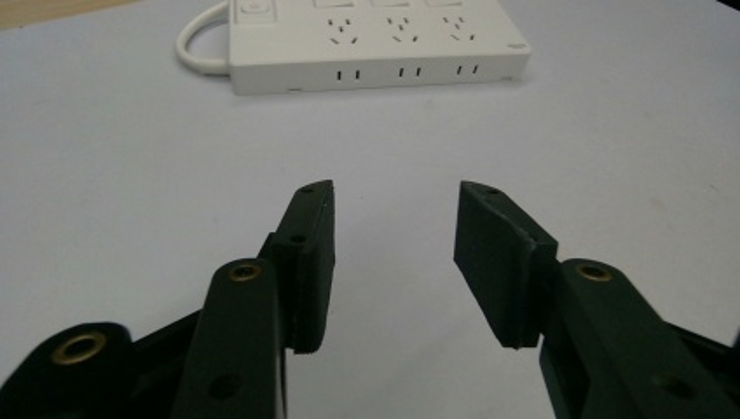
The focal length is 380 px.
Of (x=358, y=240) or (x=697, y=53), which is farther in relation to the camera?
(x=697, y=53)

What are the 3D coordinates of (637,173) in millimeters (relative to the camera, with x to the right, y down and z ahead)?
(175, -24, 246)

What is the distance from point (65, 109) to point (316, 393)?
23.1 cm

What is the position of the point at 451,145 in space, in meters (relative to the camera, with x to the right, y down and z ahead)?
(0.052, -0.041, 0.242)

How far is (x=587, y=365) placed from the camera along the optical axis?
0.060 meters

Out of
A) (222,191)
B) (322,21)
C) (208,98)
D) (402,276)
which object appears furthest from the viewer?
(322,21)

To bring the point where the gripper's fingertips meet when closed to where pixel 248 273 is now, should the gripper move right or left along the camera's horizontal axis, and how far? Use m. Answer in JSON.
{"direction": "left", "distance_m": 0.034}

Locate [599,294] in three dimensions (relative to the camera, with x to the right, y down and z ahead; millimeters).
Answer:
(41, 15, 67)

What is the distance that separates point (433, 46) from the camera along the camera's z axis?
26.3 cm

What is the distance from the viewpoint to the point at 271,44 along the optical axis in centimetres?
25.1

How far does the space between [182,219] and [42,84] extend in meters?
0.151

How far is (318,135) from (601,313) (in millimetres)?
201

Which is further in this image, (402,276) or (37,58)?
(37,58)

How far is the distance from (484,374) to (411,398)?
35mm

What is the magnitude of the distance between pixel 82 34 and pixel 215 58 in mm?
112

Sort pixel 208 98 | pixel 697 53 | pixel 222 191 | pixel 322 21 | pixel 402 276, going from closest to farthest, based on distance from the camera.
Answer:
pixel 402 276 → pixel 222 191 → pixel 208 98 → pixel 322 21 → pixel 697 53

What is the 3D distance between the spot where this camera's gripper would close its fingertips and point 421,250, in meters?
0.087

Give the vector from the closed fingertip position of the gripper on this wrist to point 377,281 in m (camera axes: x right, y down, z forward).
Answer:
(-0.006, 0.028, 0.073)

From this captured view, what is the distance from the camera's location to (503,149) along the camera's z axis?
245 mm

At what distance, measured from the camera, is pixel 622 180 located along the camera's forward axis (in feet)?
0.790

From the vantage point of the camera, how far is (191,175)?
0.701 feet

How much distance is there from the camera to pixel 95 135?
0.734ft

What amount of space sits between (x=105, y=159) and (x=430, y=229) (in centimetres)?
18.8

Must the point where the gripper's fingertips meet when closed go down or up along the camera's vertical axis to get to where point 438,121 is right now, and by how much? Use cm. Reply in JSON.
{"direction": "up", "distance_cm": 6.7}

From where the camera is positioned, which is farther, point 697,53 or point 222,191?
point 697,53

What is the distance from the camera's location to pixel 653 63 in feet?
1.066

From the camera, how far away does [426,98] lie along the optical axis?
10.45 inches
